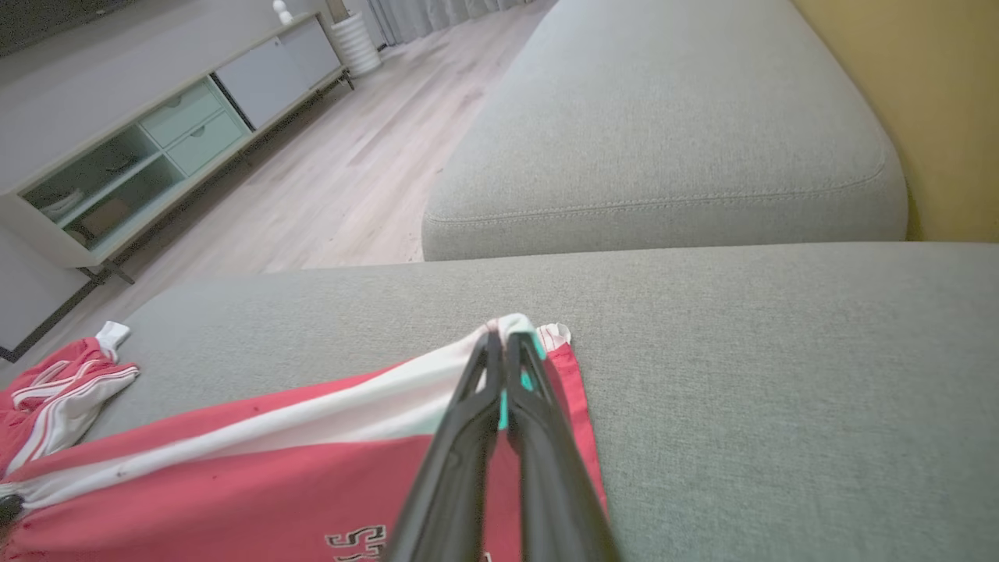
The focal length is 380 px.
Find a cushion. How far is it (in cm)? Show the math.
Position in the image: (677, 129)
Edges: (469, 131), (871, 113)
Size in pixels = sqrt((871 - 469)^2 + (131 - 113)^2) = 402 px
True size: about 49.7 cm
Depth = focal length * true size / size in pixels = 380 * 49.7 / 402 = 47.0 cm
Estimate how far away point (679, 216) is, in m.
0.40
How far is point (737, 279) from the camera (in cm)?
26.4
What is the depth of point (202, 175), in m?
1.83
